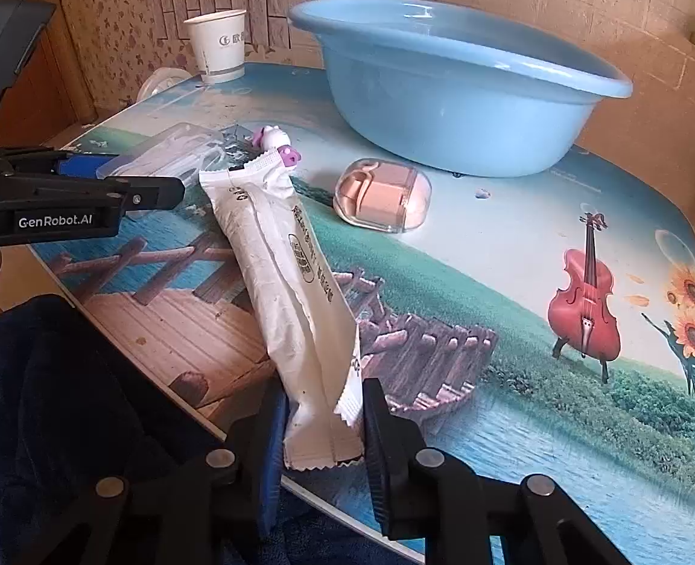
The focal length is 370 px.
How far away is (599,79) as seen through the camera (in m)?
0.137

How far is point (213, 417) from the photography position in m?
0.124

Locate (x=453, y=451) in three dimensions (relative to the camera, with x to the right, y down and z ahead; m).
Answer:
(0.039, 0.060, 0.119)

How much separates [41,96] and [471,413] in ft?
8.418

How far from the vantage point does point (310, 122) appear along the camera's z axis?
0.282m

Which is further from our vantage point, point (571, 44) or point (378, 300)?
point (571, 44)

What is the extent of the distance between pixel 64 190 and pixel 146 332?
0.074 meters

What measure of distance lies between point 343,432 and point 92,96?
7.975 feet

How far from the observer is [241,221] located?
6.32 inches

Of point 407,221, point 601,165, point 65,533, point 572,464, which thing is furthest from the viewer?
point 601,165

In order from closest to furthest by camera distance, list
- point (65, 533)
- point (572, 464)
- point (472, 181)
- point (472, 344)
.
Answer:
point (65, 533) → point (572, 464) → point (472, 344) → point (472, 181)

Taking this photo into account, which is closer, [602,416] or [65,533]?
[65,533]

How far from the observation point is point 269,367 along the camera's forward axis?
5.50 inches

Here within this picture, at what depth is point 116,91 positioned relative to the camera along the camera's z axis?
1440mm

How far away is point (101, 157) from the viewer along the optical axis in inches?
7.71

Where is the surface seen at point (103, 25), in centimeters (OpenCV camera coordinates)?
(-110.0, -121.8, 111.6)

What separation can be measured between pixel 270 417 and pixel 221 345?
0.204 feet

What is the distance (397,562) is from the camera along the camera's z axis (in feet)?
0.391

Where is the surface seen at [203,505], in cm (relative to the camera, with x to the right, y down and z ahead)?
(-2.7, 4.3, 5.8)

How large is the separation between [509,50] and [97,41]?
1.934 m

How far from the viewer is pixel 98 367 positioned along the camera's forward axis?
14.5cm

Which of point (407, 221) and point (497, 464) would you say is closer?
point (497, 464)

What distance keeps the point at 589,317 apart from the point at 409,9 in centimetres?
32.6
